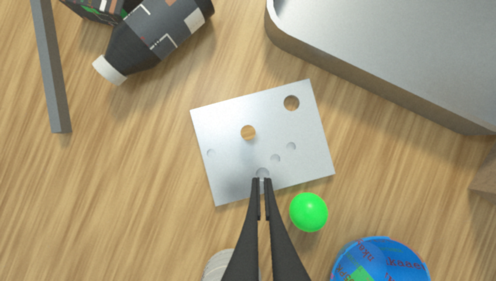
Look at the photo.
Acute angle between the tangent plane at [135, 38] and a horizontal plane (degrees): 21 degrees
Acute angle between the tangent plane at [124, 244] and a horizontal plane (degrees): 0 degrees
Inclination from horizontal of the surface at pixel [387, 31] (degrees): 0 degrees
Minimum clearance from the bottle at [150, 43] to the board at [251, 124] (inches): 2 in
